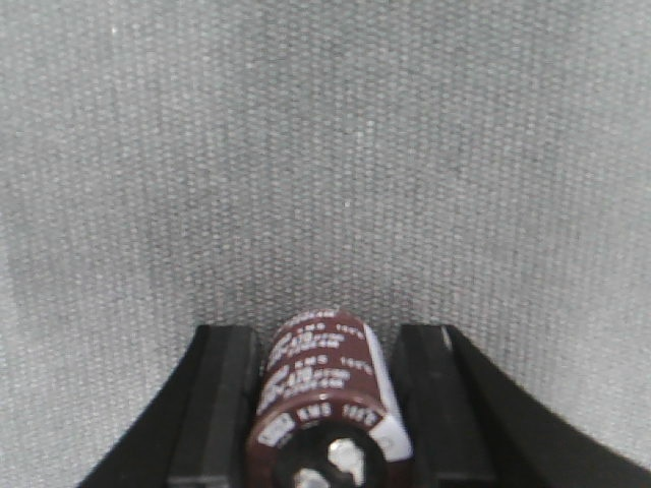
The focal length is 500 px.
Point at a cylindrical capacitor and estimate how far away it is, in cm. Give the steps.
Pixel: (329, 429)
Edge pixels: (260, 398), (395, 398)
Span in the image = 395 − 260 = 135 px
Actual span ≈ 2.3 cm
Depth = focal length × actual span / span in the image = 500 × 2.3 / 135 = 8.5 cm
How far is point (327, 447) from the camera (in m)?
0.08
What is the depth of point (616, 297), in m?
0.12
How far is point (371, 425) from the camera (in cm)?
8.1
